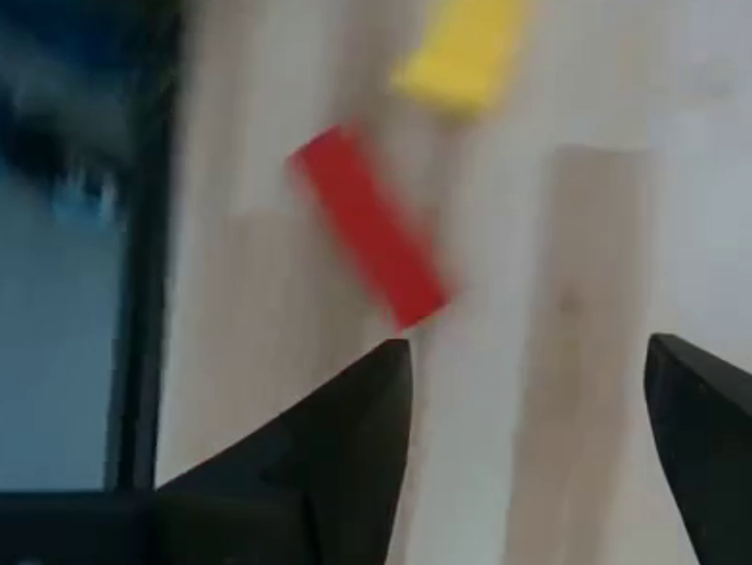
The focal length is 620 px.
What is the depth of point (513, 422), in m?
0.234
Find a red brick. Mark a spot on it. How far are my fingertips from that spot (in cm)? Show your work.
Where the fingertips would meet: at (530, 365), depth: about 10.9 cm
Red brick: at (372, 226), depth: about 23.6 cm
Ahead = object depth - fingertip depth = 23.6 - 10.9 = 12.7 cm
Right of the fingertips: about -4.8 cm
Down from the fingertips: about -3.1 cm
Total distance = sqrt(ahead^2 + right^2 + down^2) = sqrt(12.7^2 + (-4.8)^2 + (-3.1)^2) = 13.9 cm
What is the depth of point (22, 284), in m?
0.251
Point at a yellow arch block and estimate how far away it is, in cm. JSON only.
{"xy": [473, 10], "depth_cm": 22.7}
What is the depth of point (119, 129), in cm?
24.1
